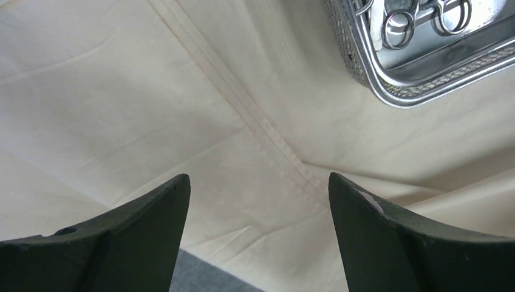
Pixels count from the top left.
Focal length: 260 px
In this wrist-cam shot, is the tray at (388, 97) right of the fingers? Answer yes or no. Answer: Yes.
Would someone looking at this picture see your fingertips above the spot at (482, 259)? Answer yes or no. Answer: Yes.
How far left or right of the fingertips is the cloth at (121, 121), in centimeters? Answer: I'd say 12.6 cm left.
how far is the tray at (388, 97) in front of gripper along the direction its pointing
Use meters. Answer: Estimated 0.044 m.
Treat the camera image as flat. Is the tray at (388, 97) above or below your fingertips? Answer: In the camera image, the tray at (388, 97) is above the fingertips.
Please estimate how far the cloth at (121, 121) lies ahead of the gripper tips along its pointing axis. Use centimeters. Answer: Roughly 9.1 cm.
